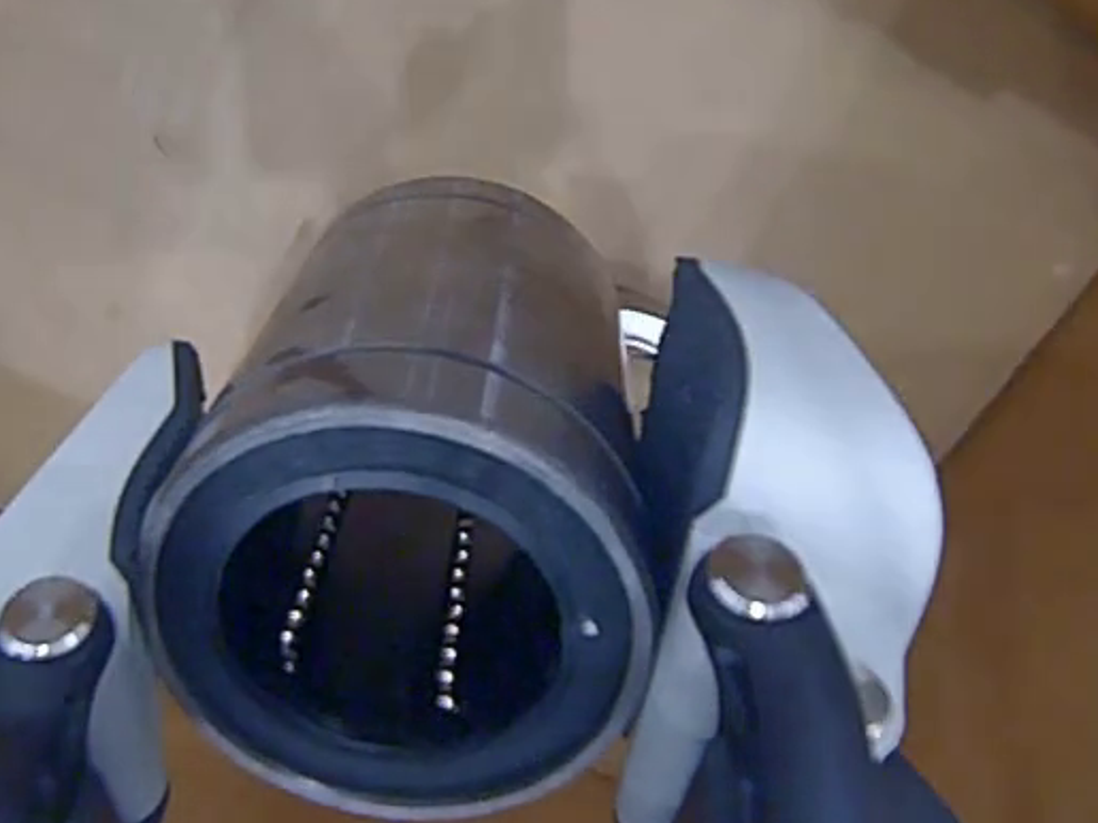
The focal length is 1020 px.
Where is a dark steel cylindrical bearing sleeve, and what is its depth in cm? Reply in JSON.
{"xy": [410, 312], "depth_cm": 11.0}
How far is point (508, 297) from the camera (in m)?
0.117
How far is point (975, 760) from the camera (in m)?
0.190
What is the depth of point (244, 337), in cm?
23.8
